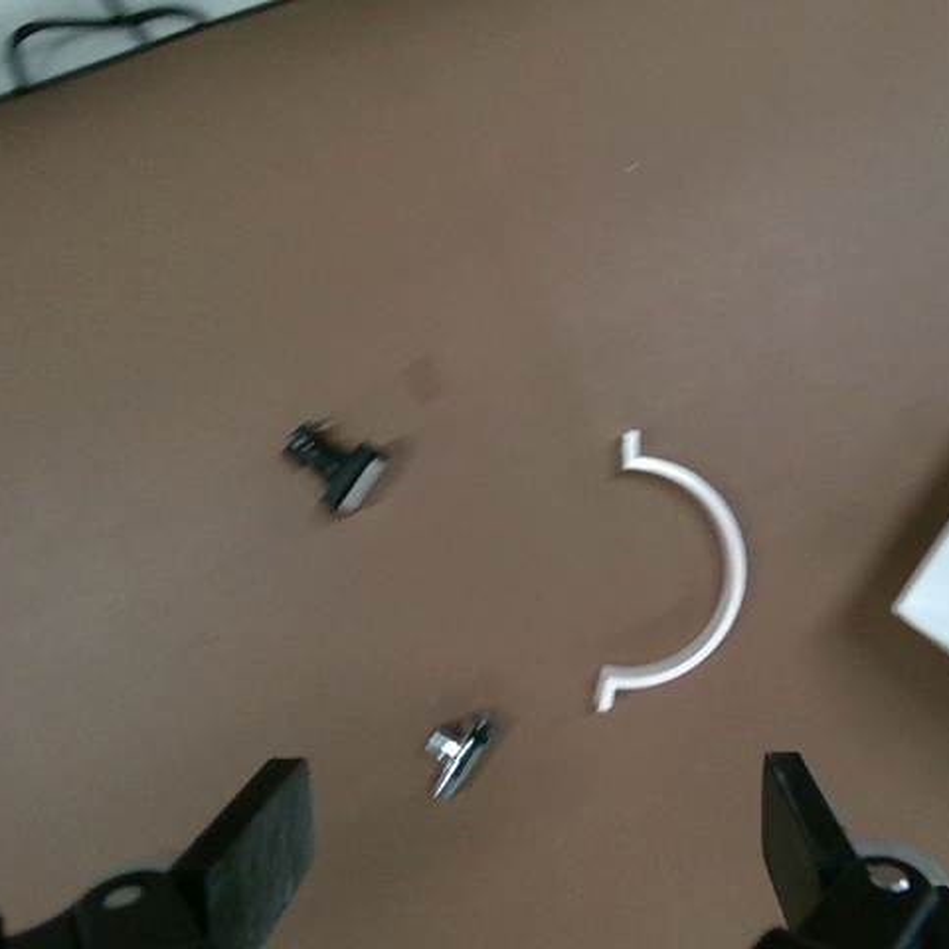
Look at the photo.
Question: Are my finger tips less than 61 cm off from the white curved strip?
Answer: Yep

